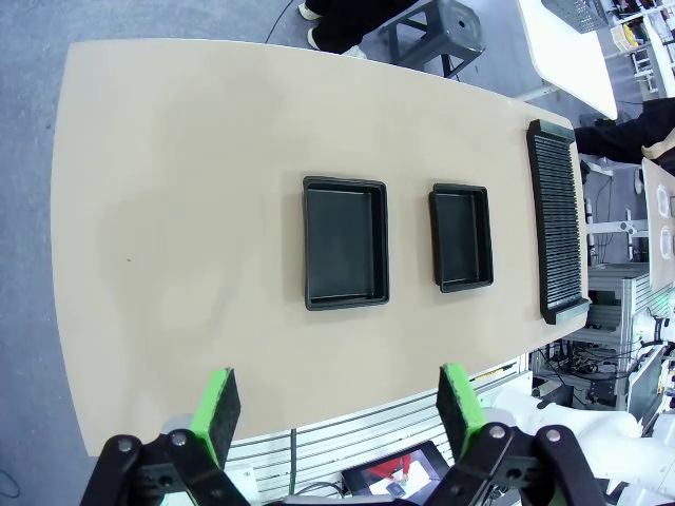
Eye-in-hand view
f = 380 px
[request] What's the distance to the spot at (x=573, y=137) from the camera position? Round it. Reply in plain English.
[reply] I'd estimate 33 inches.
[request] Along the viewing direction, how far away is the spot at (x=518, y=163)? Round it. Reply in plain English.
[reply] I'd say 31 inches.
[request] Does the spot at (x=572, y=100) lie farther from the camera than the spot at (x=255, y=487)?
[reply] yes
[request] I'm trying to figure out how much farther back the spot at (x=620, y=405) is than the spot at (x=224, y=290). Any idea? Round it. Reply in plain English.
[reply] The gap is 36 inches.
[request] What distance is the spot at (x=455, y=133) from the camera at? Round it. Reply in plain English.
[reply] The camera is 27 inches from the spot at (x=455, y=133).
